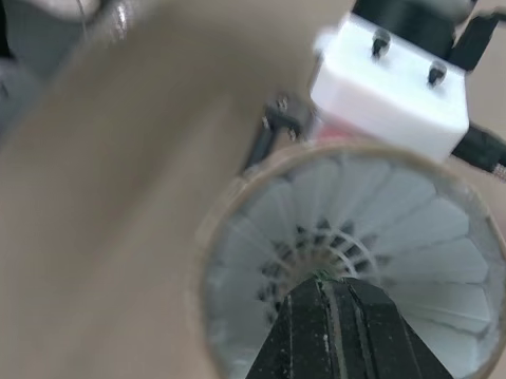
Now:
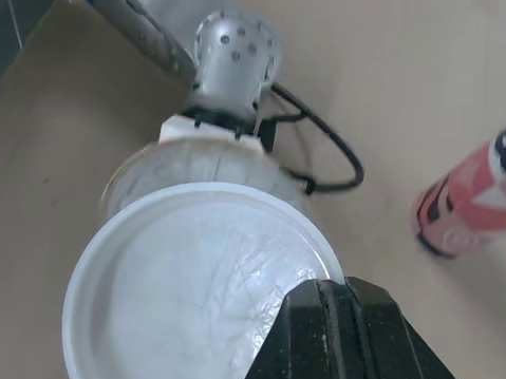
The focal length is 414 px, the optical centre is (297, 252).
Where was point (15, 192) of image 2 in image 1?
[61, 205]
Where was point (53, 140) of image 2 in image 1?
[107, 147]
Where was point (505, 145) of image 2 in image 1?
out of view
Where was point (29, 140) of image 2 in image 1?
[81, 147]
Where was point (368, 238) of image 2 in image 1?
hidden
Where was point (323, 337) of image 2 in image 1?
on the gripper
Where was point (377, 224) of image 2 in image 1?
hidden
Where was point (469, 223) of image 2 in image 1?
out of view
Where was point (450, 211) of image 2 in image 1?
out of view
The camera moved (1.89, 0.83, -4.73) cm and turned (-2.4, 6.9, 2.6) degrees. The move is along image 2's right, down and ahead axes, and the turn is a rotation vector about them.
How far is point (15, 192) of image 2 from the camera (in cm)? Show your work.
Same point in image 1: (61, 205)
Lens distortion: small
With the camera's turn undone = (61, 205) rotated by (2.4, -6.9, -2.6) degrees = (-14, 196)
Parallax in x = -14 - 15 = -29 px
Pixels from centre = -14 - 297 = -311 px
Depth = (focal length * move right - pixels from centre * move ahead) / parallax = (414 * 1.89 - (-311) * (-4.73)) / (-29) = (782.46 - 1471.03) / (-29) = -688.57 / (-29) = 23.7 cm
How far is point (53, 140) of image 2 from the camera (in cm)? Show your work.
Same point in image 1: (107, 147)
Lens distortion: small
With the camera's turn undone = (107, 147) rotated by (2.4, -6.9, -2.6) degrees = (35, 131)
Parallax in x = 35 - 53 = -18 px
Pixels from centre = 35 - 297 = -262 px
Depth = (focal length * move right - pixels from centre * move ahead) / parallax = (414 * 1.89 - (-262) * (-4.73)) / (-18) = (782.46 - 1239.26) / (-18) = -456.8 / (-18) = 25.4 cm
